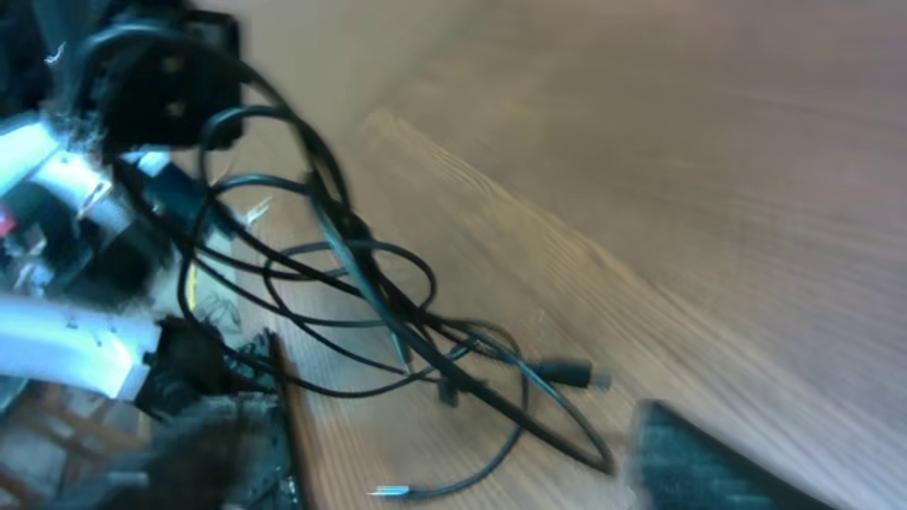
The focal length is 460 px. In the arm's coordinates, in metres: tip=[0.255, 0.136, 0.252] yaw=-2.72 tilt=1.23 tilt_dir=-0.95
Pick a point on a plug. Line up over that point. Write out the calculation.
Plug: pixel (574, 376)
Going straight down, the gripper lands: below the image
Offset right in the image ≈ -0.034 m
Offset up in the image ≈ 0.144 m
Image right, in the arm's axes = (cos(yaw), sin(yaw)) = (cos(-2.72), sin(-2.72)) = (-0.912, -0.409)
Image up, in the arm's axes = (-sin(yaw), cos(yaw)) = (0.409, -0.912)
Move = offset right × image right + offset up × image up = -0.034 × (-0.912, -0.409) + 0.144 × (0.409, -0.912) = (0.090, -0.117) m
Target = tip + move = (0.255, 0.136) + (0.090, -0.117) = (0.345, 0.019) m
Distance to move = √(0.090² + (-0.117)²) = 0.148 m
Lined up already (within 0.02 m)? 0.148 ≥ 0.02, so no
